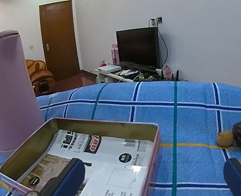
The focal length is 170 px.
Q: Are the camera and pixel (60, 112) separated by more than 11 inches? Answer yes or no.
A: Yes
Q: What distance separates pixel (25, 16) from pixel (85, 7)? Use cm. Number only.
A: 160.4
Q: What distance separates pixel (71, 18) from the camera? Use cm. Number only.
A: 398.4
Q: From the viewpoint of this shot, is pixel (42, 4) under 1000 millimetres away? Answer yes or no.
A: No
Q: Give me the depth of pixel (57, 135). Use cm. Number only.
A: 29.8
